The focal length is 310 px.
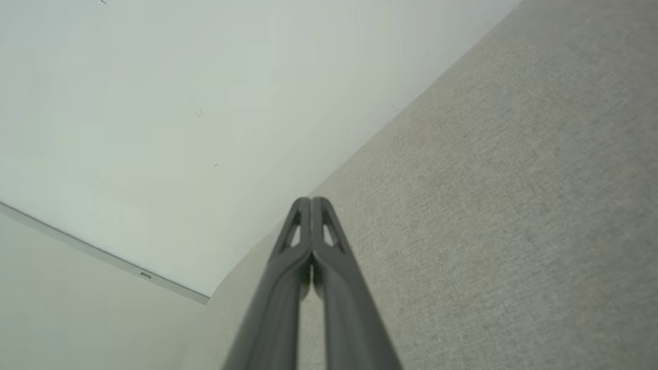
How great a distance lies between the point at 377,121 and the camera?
623 millimetres

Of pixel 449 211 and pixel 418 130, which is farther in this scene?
pixel 418 130

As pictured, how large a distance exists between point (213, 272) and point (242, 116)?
59.4cm

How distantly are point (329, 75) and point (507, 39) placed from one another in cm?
31.8

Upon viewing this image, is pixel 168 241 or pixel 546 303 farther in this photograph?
pixel 168 241

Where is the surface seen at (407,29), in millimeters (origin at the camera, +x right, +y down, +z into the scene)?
(130, -258, 522)

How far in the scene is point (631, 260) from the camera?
0.489 feet

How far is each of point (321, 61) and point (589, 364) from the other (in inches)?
21.19

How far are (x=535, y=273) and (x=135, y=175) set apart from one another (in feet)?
2.800

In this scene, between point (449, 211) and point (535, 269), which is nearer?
point (535, 269)

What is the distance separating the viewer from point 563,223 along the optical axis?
0.594 ft

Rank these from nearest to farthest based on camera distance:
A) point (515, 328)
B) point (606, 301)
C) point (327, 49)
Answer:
point (606, 301) → point (515, 328) → point (327, 49)

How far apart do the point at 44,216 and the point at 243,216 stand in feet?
2.258

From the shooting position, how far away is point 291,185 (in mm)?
739

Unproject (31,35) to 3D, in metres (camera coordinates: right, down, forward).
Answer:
(-0.606, -0.307, 0.573)

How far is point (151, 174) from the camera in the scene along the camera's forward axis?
76.0cm

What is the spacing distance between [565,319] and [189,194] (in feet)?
2.611

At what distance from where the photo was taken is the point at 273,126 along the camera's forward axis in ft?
2.129

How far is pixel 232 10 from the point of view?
1.719 feet

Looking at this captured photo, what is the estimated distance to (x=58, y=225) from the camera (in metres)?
0.928

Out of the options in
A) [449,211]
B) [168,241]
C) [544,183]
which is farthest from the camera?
[168,241]

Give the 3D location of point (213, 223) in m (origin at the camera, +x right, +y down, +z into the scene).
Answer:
(-0.322, 0.109, 0.848)

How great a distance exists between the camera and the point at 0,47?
59.2 cm
